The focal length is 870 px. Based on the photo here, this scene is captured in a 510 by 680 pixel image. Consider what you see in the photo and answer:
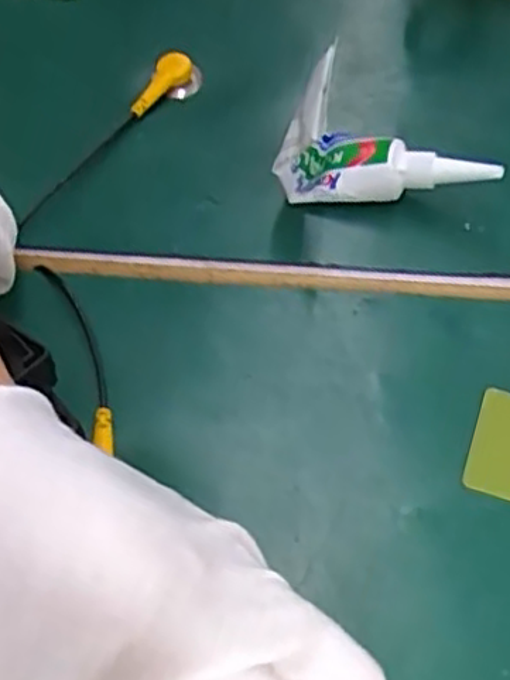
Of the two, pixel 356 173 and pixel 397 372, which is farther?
pixel 356 173

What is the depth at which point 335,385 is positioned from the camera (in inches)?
12.98

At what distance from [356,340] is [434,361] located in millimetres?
31

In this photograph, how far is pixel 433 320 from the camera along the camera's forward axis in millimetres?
344

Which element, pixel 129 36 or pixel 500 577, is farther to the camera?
pixel 129 36

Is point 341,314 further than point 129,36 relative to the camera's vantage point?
No

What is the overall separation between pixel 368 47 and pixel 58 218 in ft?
0.605

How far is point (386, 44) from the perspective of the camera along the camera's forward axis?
0.447 meters

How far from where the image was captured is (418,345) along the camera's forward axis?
337 millimetres

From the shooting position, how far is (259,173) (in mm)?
389

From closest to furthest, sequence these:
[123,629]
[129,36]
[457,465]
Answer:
[123,629] → [457,465] → [129,36]

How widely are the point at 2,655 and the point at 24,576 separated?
17mm

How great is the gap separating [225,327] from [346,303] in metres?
0.050

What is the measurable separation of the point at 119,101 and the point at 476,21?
0.626 ft

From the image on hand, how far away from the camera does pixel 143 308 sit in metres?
0.348

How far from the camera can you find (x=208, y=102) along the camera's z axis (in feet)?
1.397

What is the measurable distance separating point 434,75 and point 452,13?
5.3cm

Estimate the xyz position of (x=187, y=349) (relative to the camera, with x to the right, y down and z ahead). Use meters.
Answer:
(-0.026, 0.004, 0.335)

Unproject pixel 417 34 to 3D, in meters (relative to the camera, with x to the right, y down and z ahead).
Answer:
(0.083, -0.155, 0.451)

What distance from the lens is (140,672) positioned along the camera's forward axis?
17.7 centimetres

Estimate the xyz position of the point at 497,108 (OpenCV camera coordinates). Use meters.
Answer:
(0.116, -0.110, 0.418)

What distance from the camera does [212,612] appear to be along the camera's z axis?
181 mm

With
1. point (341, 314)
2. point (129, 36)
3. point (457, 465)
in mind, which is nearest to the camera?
point (457, 465)
